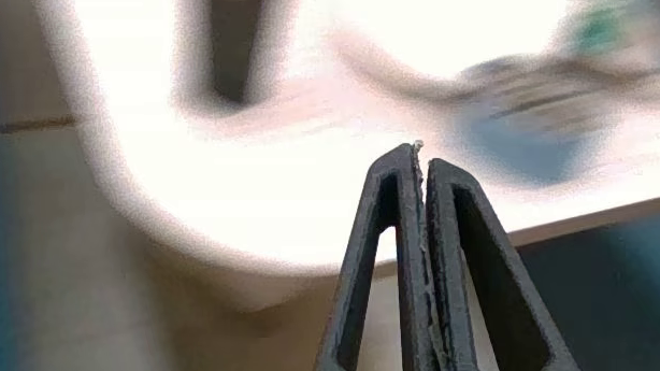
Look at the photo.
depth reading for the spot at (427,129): 0.640 m
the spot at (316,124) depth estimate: 0.615 m
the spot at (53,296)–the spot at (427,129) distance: 0.936 m
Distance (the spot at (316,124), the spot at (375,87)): 0.092 m
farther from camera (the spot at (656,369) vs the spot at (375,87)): The spot at (656,369)
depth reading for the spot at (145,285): 1.358 m
